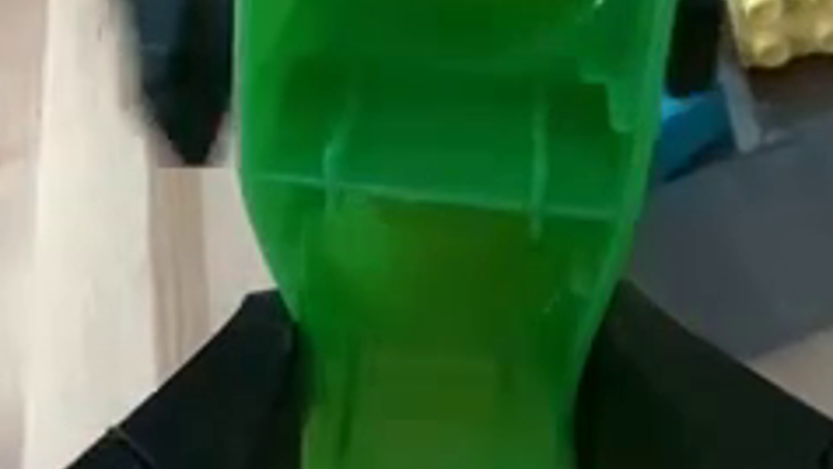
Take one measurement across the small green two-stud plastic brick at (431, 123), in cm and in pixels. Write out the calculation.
Physical size ≈ 3.1 cm
Edge pixels: (240, 119), (656, 128)
Size in the image = √((656 − 240)² + (128 − 119)²) = 416 px
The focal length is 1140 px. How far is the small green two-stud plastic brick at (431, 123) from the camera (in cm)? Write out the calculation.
Depth = focal length × physical size ÷ size in the image = 1140 × 3.1 ÷ 416 = 8.5 cm
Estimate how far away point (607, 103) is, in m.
0.09
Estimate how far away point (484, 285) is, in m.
0.09
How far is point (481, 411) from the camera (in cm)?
9.8
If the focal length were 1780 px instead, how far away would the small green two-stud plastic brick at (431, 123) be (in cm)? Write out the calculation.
Depth = focal length × physical size ÷ size in the image = 1780 × 3.1 ÷ 416 = 13.3 cm
